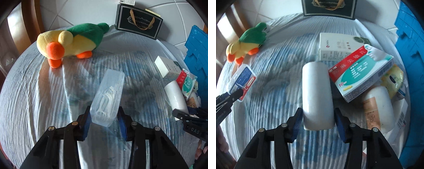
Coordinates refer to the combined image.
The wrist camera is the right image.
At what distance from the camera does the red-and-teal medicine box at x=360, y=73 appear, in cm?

About 10.0 cm from the camera.

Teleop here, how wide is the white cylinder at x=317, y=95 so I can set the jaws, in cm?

I'd estimate 4.1 cm.

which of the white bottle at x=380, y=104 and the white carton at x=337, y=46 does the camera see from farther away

That would be the white carton.

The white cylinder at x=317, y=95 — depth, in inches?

It's about 4.0 in away.

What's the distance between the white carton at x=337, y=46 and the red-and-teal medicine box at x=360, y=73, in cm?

It's about 8.2 cm.

